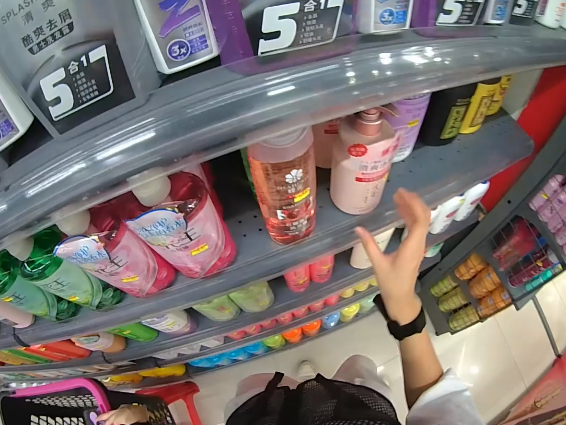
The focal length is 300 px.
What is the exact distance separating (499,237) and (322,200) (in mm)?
663

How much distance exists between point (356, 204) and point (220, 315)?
420 mm

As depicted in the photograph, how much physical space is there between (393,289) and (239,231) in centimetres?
23.9

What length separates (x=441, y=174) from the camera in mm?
474

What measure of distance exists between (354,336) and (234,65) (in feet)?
4.133

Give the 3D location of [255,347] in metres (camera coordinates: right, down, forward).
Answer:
(-0.112, 0.540, 1.085)

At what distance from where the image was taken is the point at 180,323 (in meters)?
0.611

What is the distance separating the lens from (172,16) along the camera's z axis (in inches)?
5.34

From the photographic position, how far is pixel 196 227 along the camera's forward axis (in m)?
0.297

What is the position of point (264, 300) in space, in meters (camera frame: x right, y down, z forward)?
(-0.044, 0.204, 0.660)

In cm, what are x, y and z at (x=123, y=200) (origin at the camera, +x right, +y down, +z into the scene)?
(-17.8, -1.1, 29.3)

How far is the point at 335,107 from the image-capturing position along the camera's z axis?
19.9 centimetres

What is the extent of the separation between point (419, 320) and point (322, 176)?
266mm

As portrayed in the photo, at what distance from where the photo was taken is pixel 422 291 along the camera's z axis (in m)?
1.302

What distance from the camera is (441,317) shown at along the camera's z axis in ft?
4.072

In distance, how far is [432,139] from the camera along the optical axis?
47.5 cm

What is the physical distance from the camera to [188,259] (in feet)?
1.121
